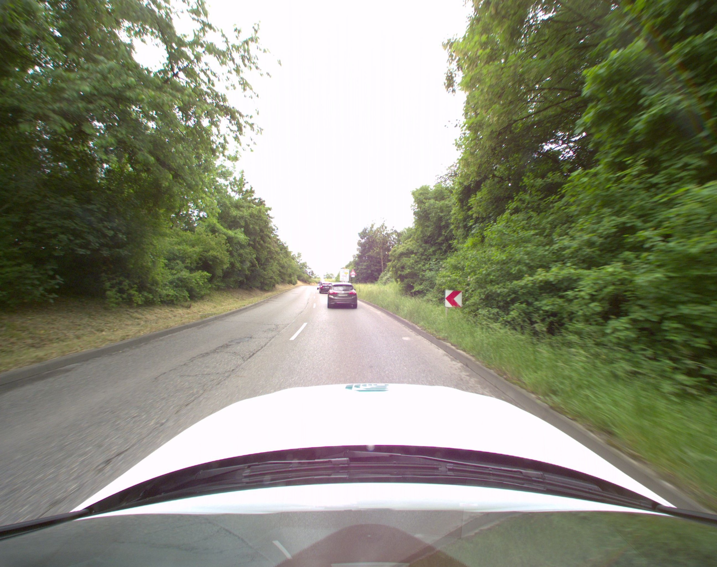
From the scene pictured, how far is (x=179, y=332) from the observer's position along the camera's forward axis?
8253 mm

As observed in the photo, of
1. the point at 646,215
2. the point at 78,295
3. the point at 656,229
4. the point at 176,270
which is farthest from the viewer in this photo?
the point at 176,270

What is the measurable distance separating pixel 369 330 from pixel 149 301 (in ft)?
27.7

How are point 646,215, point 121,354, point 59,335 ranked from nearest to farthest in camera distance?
point 646,215 → point 121,354 → point 59,335

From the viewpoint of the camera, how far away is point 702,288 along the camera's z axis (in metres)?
3.02

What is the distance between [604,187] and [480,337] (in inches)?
117

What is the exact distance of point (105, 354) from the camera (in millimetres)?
5687

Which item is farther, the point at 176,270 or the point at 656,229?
the point at 176,270

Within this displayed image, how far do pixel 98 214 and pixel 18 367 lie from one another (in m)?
4.56

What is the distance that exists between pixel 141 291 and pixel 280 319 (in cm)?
511

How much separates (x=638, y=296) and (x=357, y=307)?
13.3 meters

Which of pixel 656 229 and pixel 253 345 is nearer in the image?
pixel 656 229

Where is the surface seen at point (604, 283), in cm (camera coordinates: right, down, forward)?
(338, 2, 377)

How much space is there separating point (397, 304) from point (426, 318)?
13.1 ft

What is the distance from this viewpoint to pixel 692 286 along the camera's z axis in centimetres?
297

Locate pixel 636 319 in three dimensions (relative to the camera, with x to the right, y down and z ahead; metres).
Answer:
(3.29, 0.44, 3.22)

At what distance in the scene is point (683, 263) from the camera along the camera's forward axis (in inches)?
123

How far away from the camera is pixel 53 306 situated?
7.28m

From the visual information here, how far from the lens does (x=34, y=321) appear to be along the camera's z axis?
644 centimetres

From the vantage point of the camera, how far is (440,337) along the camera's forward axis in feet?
21.7

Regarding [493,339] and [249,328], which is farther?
[249,328]

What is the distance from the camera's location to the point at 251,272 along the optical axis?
24296 millimetres

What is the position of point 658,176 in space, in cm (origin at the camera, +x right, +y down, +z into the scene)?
(411, -145, 374)
